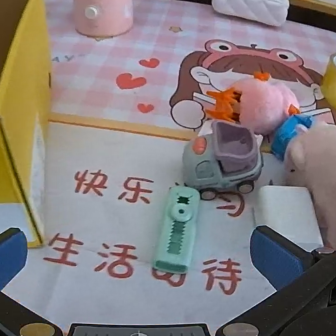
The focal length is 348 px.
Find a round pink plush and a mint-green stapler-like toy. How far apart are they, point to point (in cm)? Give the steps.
Round pink plush: at (265, 105), depth ≈ 28.2 cm
Mint-green stapler-like toy: at (176, 228), depth ≈ 22.4 cm
Offset in the image plane ≈ 12.1 cm
Depth offset = 28.2 - 22.4 = 5.8 cm
Distance = √(offset in the image plane² + depth offset²) = √(12.1² + 5.8²) = 13.4 cm
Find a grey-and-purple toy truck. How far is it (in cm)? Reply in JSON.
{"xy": [225, 163], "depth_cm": 23.7}
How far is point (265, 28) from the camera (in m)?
0.50
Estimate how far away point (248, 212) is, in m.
0.25
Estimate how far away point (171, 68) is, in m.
0.40
